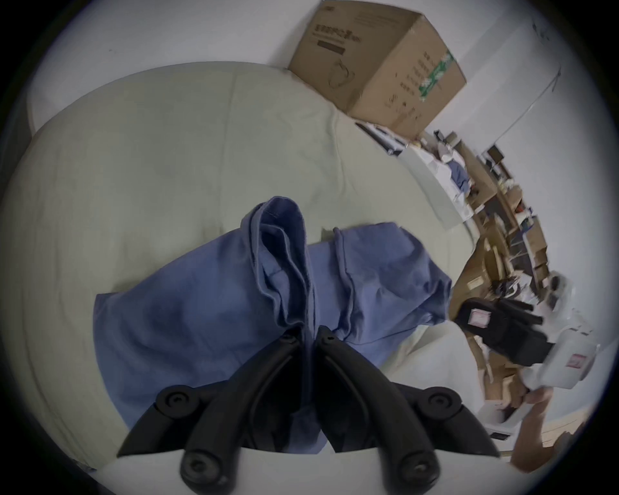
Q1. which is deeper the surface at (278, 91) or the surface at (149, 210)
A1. The surface at (278, 91).

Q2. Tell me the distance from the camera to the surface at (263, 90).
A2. 386 mm.

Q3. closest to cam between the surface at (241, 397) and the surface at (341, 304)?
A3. The surface at (241, 397).

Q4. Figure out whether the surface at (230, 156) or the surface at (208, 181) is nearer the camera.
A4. The surface at (208, 181).

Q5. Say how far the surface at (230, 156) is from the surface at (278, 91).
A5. 392 mm.

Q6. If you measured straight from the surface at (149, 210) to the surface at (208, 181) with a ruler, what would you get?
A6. 81 mm.

